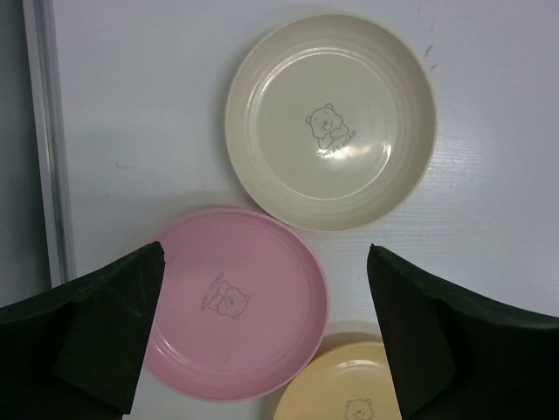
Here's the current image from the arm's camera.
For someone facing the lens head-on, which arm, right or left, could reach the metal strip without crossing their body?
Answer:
right
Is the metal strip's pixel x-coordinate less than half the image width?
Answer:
yes
